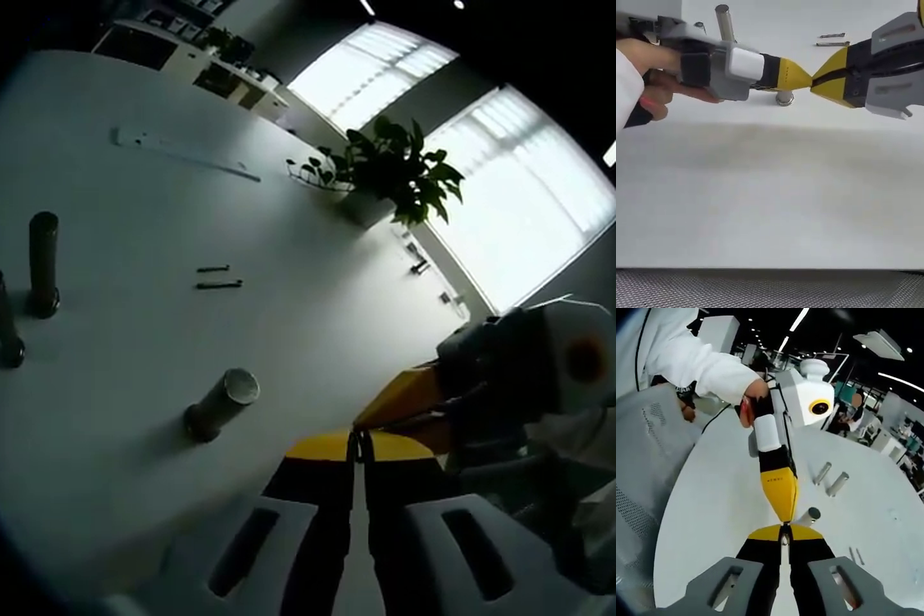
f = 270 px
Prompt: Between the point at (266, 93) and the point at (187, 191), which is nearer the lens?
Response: the point at (187, 191)

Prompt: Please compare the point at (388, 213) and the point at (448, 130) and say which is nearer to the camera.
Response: the point at (388, 213)

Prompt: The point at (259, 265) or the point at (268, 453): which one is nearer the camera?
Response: the point at (268, 453)

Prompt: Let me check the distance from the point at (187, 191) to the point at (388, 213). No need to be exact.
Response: 62 cm

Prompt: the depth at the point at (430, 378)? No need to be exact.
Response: 12 cm

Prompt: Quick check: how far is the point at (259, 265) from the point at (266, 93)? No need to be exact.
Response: 306 cm

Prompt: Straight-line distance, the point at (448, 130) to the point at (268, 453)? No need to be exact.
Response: 287 cm

